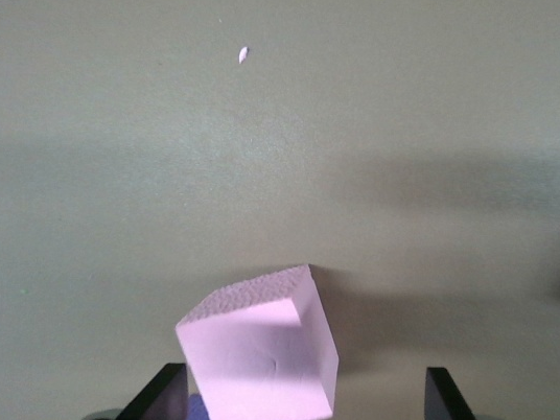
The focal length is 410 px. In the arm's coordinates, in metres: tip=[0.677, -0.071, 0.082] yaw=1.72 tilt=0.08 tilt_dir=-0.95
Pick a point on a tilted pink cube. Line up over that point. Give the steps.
Tilted pink cube: pixel (262, 351)
Where the gripper would land: (313, 364)
Error right in the image ~ -0.023 m
Error up in the image ~ 0.007 m
Image right, in the arm's axes = (cos(yaw), sin(yaw)) = (cos(1.72), sin(1.72)) = (-0.149, 0.989)
Image up, in the arm's axes = (-sin(yaw), cos(yaw)) = (-0.989, -0.149)
Move = error right * image right + error up * image up = -0.023 * (-0.149, 0.989) + 0.007 * (-0.989, -0.149) = (-0.003, -0.024) m
Goal = tip + move = (0.677, -0.071) + (-0.003, -0.024) = (0.674, -0.095) m
Distance to move = sqrt((-0.003)**2 + (-0.024)**2) = 0.024 m
Lined up already (within 0.02 m)? 0.024 >= 0.02, so no
